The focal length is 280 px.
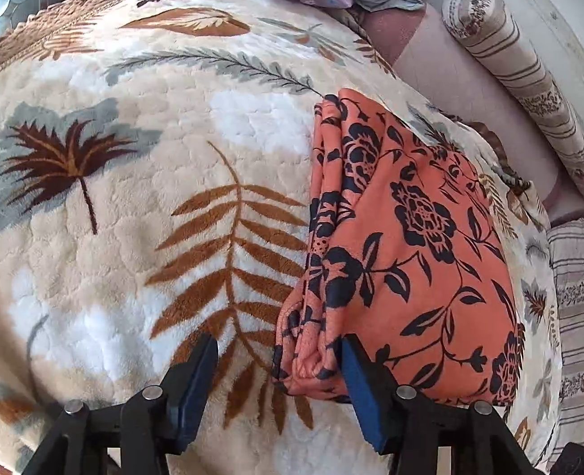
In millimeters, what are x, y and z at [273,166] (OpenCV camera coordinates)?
(-13, -54, 206)

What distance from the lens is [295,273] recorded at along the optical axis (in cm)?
17.3

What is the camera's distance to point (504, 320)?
0.567 ft

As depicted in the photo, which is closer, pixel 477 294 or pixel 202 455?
pixel 202 455

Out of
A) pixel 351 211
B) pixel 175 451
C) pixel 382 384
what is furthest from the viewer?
pixel 351 211

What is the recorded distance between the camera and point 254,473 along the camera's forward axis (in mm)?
109

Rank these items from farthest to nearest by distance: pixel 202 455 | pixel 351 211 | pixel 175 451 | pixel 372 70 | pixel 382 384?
pixel 372 70
pixel 351 211
pixel 202 455
pixel 382 384
pixel 175 451

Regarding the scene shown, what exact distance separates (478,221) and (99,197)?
311 mm

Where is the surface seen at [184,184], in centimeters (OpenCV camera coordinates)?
(-6.7, -3.5, 16.4)

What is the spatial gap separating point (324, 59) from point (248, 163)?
0.239 m

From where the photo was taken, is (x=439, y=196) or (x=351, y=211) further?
(x=439, y=196)

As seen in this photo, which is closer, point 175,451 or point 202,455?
point 175,451

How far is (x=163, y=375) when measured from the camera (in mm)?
110

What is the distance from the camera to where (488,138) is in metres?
0.508

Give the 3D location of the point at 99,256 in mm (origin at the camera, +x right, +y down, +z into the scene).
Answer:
(-102, 7, 121)

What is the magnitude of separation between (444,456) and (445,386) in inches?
4.64

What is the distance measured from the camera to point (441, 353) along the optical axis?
0.142 metres

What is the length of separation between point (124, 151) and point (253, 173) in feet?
0.305

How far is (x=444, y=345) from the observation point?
145 millimetres

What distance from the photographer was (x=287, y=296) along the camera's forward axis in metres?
0.162

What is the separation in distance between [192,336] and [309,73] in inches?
12.40

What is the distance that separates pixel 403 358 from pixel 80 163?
23.2cm

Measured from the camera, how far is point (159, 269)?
133mm
